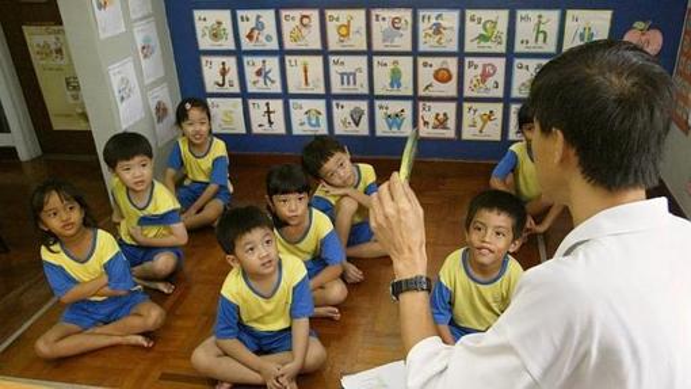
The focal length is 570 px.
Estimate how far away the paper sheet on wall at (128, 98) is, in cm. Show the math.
Edges: (119, 61), (134, 124)
Actual span ≈ 32.9 cm
Span in pixels = √((134 − 119)² + (124 − 61)²) = 65 px
Distance from the camera = focal length × actual span ÷ span in pixels = 570 × 32.9 ÷ 65 = 288.5 cm
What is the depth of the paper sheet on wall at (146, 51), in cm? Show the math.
Edges: (143, 21), (156, 80)
Actual span ≈ 33.1 cm
Span in pixels = √((156 − 143)² + (80 − 21)²) = 60 px
Distance from the camera = focal length × actual span ÷ span in pixels = 570 × 33.1 ÷ 60 = 314.4 cm
